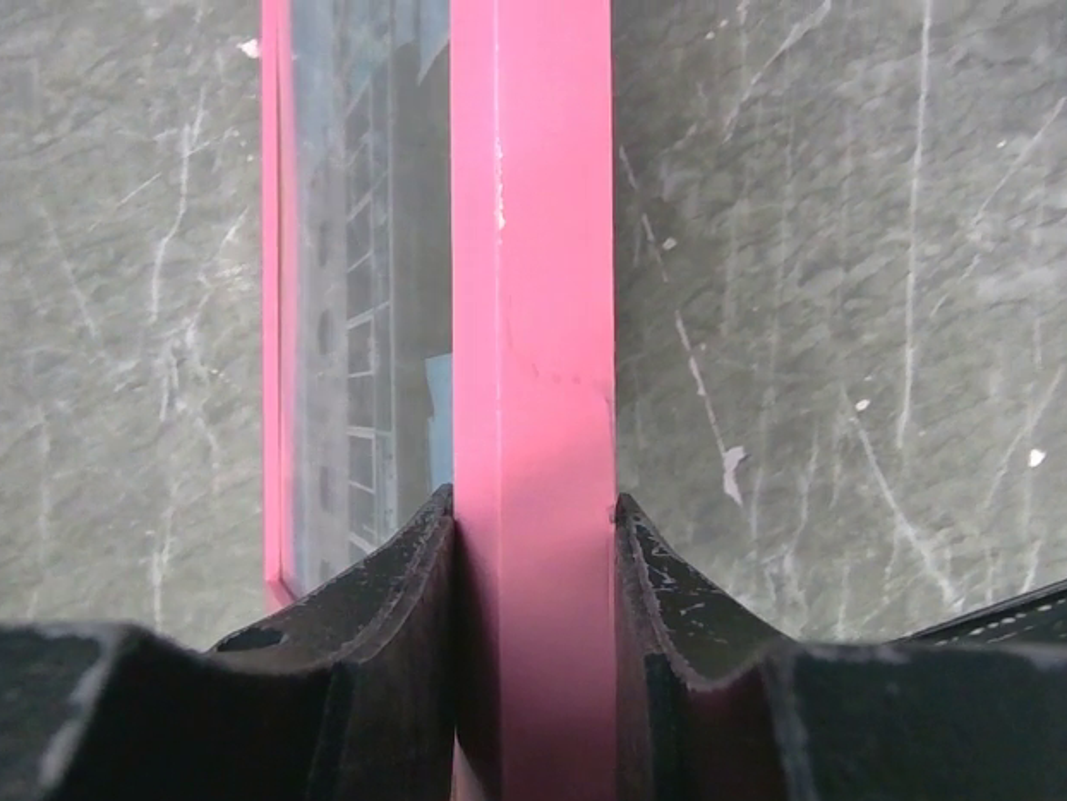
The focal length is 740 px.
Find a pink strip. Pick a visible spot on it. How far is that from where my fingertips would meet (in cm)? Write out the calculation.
Where the fingertips would meet: at (545, 503), depth ≈ 14.9 cm
Pink strip: at (530, 43), depth ≈ 10.7 cm
Ahead = object depth − fingertip depth = 10.7 − 14.9 = -4.2 cm
Right of the fingertips ≈ 0.0 cm
Down from the fingertips ≈ -7.1 cm
Total distance = √(ahead² + right² + down²) = √((-4.2)² + 0.0² + (-7.1)²) = 8.2 cm
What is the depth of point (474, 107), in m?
0.113
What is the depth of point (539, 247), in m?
0.109
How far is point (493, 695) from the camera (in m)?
0.111
